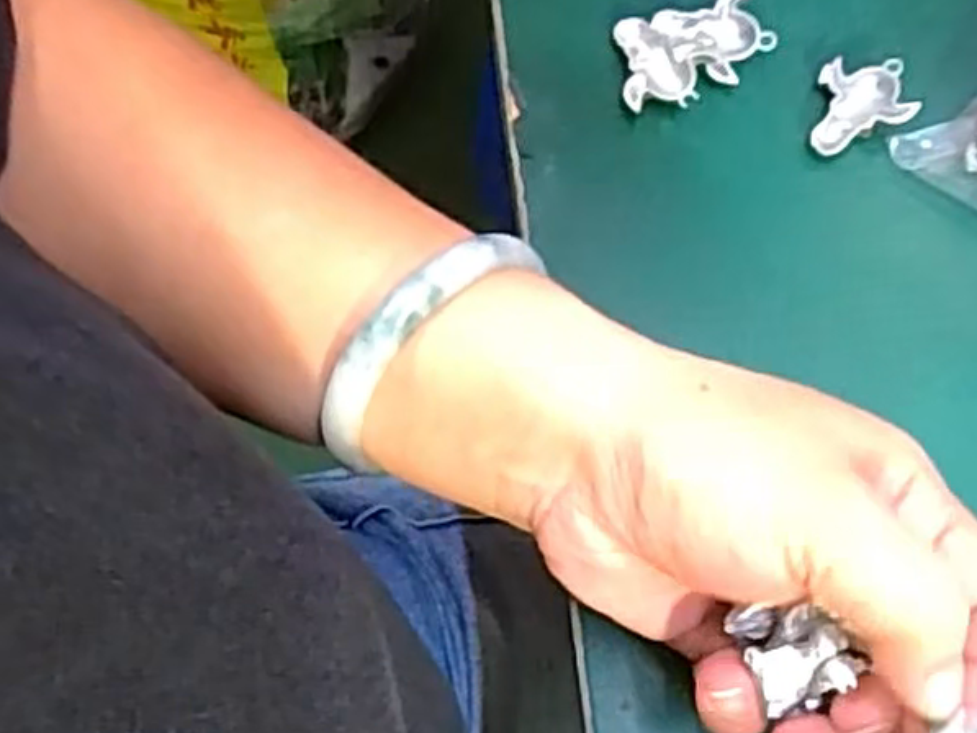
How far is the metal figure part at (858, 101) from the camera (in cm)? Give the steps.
Edge pixels: (901, 59), (812, 152)
True size ≈ 3.8 cm
Size in the image = √((901 − 812)² + (152 − 59)²) = 129 px
Focal length ≈ 1120 px
Distance = focal length × true size ÷ size in the image = 1120 × 3.8 ÷ 129 = 33.0 cm
